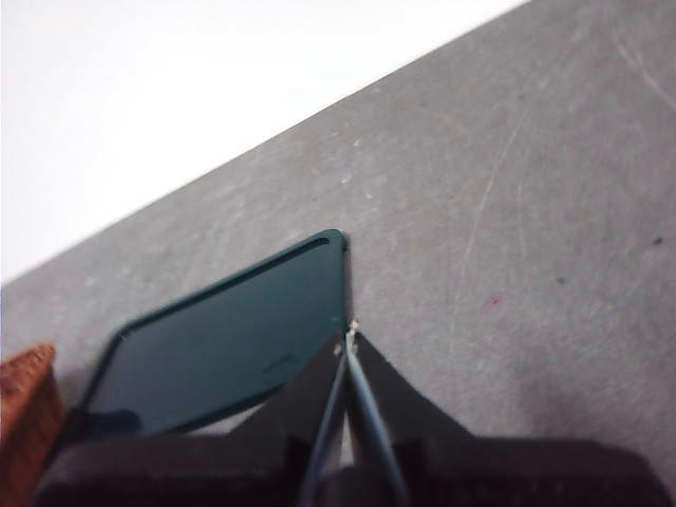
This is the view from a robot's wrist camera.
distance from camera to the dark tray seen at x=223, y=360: 0.358m
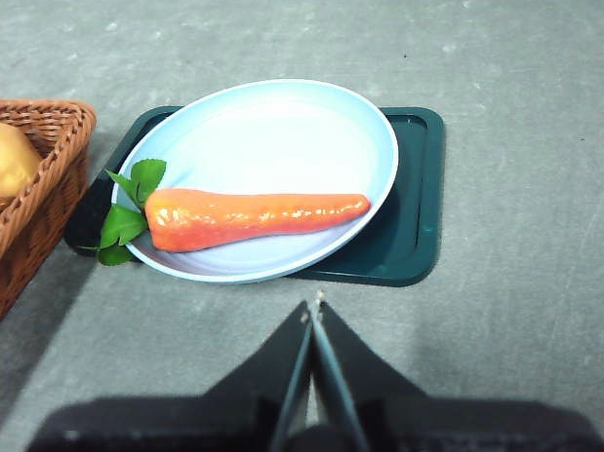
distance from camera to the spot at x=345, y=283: 0.272m
